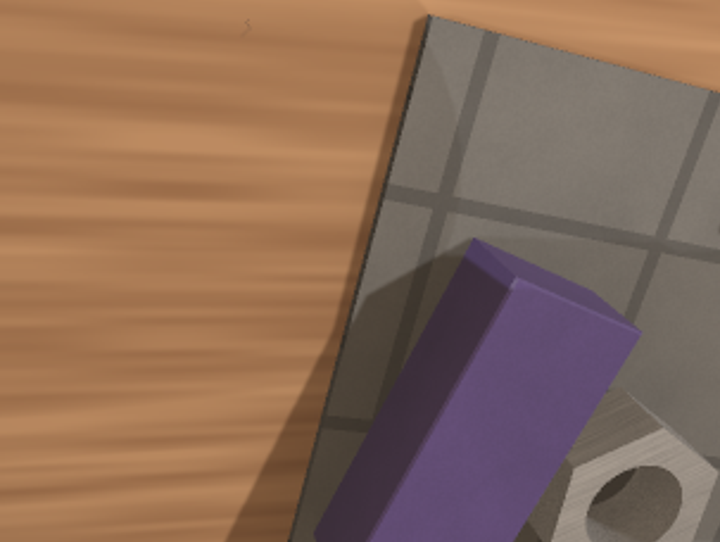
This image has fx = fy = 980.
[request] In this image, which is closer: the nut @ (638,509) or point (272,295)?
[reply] point (272,295)
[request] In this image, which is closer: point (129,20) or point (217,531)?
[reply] point (129,20)
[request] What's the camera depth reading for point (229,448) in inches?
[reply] 8.5
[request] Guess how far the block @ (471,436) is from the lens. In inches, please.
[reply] 7.8
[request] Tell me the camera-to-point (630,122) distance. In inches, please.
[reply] 8.2
